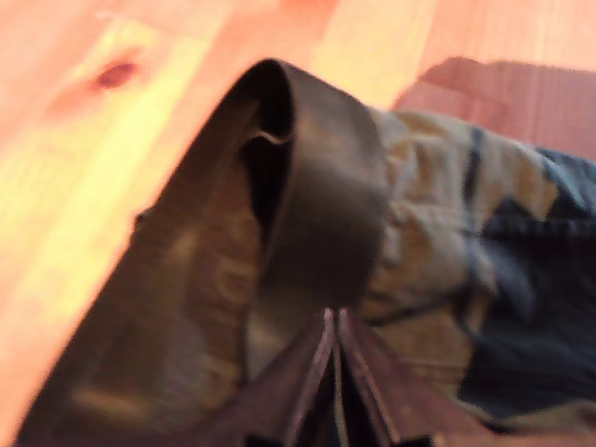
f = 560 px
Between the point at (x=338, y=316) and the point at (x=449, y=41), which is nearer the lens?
Closer: the point at (x=338, y=316)
